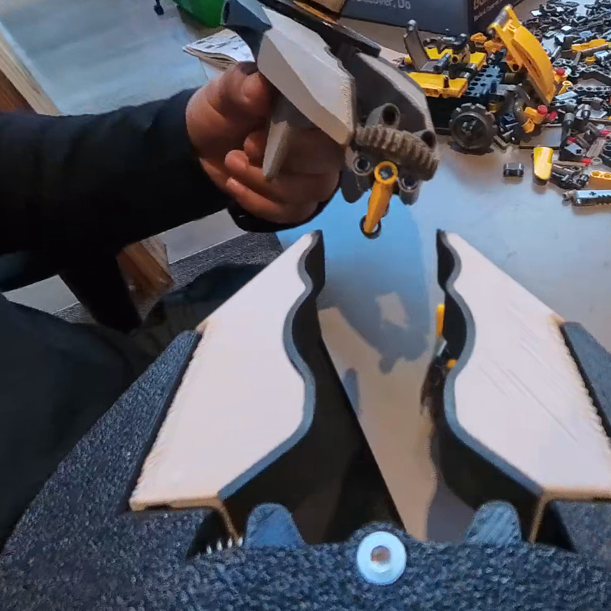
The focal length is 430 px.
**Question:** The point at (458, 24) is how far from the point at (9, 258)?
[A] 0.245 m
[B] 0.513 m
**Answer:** [B]

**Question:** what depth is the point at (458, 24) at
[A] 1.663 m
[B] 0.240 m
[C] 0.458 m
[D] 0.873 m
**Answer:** [C]

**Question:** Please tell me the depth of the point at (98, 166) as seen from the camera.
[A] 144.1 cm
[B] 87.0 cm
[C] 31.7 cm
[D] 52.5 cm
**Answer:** [C]

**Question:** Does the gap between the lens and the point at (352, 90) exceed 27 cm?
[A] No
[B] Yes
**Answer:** [A]

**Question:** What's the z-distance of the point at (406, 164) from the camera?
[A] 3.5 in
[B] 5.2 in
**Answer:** [B]

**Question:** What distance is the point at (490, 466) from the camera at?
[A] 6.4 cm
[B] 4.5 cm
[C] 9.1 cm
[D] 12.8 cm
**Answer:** [A]

